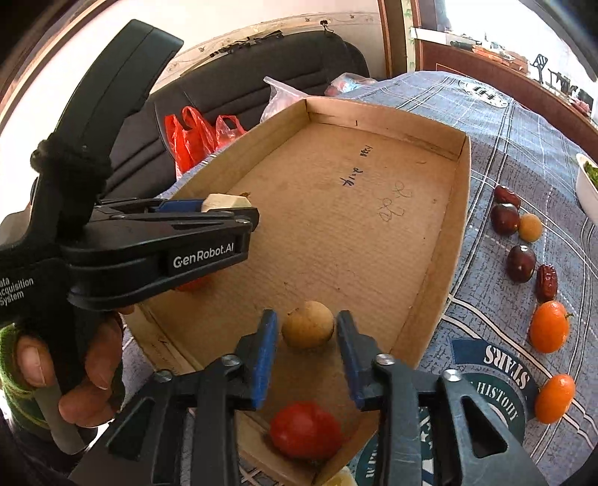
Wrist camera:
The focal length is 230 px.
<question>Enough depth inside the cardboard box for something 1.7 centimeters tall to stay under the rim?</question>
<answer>Yes.</answer>
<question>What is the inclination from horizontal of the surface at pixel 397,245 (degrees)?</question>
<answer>0 degrees.</answer>
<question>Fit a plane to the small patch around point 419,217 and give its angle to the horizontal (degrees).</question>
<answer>0 degrees.</answer>
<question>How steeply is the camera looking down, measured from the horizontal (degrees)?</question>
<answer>55 degrees.</answer>
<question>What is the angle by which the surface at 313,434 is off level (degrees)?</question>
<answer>26 degrees.</answer>
